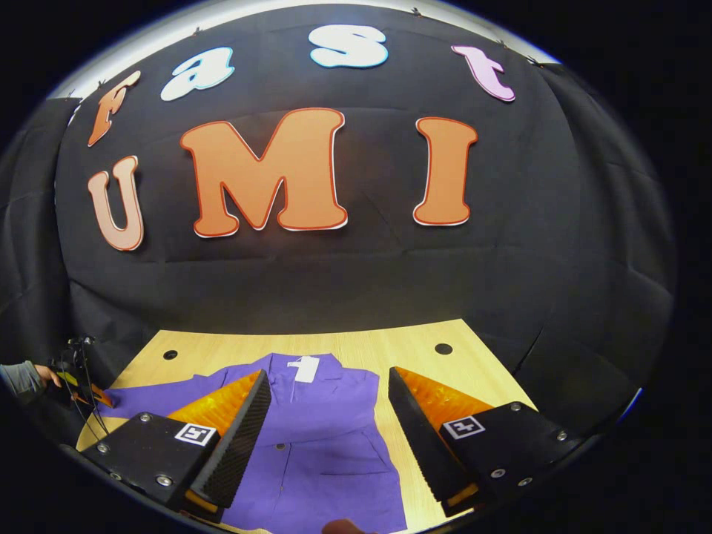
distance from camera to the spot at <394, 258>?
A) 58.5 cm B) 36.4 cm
A
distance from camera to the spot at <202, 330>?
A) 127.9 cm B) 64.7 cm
B
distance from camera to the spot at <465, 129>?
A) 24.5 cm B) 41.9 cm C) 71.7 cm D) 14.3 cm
B
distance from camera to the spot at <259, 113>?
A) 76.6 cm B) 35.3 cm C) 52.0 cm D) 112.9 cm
B
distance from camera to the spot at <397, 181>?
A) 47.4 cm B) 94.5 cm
A
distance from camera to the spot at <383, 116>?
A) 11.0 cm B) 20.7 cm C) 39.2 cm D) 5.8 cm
C
